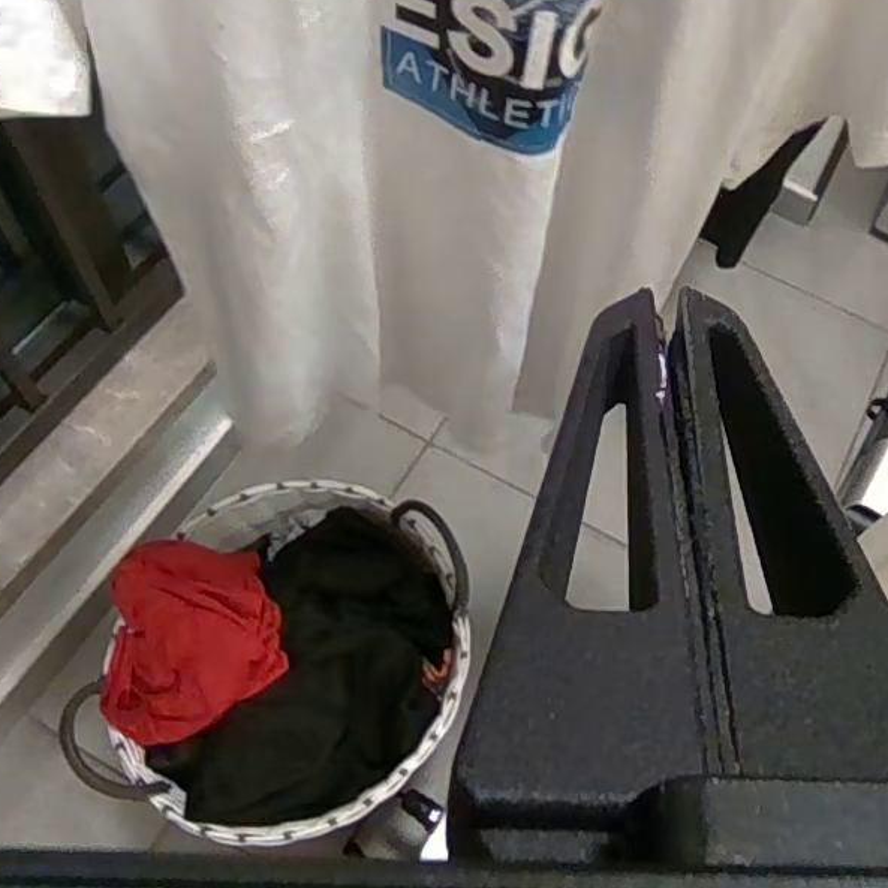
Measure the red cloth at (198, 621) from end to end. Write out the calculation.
Physical span ≈ 18.0 cm
Edges: (189, 735), (205, 549)
Apparent span = √((205 - 189)² + (735 - 549)²) = 187 px
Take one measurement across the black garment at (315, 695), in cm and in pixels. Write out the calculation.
Physical span ≈ 30.8 cm
Edges: (233, 824), (409, 551)
Apparent span = √((409 - 233)² + (824 - 551)²) = 325 px
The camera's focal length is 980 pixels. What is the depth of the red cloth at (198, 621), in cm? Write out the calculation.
Distance from the camera = focal length × physical span / apparent span = 980 × 18.0 / 187 = 94.3 cm
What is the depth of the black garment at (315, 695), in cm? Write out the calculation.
Distance from the camera = focal length × physical span / apparent span = 980 × 30.8 / 325 = 92.9 cm
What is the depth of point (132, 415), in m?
1.232
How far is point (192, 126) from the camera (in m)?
0.521
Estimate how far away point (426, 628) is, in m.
1.046
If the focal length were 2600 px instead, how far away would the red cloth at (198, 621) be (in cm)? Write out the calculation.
Distance from the camera = focal length × physical span / apparent span = 2600 × 18.0 / 187 = 250.3 cm
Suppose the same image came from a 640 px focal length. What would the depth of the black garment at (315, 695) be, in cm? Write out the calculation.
Distance from the camera = focal length × physical span / apparent span = 640 × 30.8 / 325 = 60.7 cm
